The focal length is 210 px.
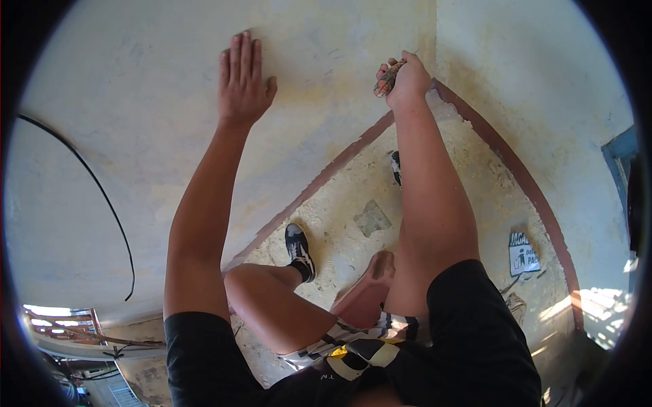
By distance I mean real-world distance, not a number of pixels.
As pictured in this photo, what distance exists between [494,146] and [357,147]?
557 mm

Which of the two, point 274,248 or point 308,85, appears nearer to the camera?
point 308,85

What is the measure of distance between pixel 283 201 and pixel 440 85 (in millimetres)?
758

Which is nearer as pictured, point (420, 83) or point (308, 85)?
point (420, 83)

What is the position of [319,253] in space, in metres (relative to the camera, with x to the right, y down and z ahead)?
(-0.027, 0.198, 0.832)

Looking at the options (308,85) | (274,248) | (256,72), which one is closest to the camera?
(256,72)

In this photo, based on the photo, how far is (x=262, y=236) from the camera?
864 mm

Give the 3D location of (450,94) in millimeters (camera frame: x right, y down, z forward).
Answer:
(477, -423, 616)

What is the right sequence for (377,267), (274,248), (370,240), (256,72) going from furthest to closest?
1. (274,248)
2. (370,240)
3. (377,267)
4. (256,72)

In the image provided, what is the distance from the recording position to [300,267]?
29.79 inches

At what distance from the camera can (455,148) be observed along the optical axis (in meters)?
0.679

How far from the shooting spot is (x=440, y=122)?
686 millimetres

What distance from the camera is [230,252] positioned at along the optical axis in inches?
30.46

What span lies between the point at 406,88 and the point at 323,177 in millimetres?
562

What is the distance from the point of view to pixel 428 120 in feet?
0.760

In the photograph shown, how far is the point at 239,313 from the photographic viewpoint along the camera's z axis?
1.236 feet

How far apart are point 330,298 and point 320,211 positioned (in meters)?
0.363

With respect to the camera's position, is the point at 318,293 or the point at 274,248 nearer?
the point at 318,293

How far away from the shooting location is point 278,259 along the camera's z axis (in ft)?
2.960

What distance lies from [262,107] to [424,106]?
25.4 centimetres

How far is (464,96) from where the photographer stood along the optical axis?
1.810ft

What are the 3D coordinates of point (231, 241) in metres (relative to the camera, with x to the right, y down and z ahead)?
(-0.353, 0.139, 0.711)

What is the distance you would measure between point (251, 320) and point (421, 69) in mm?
548
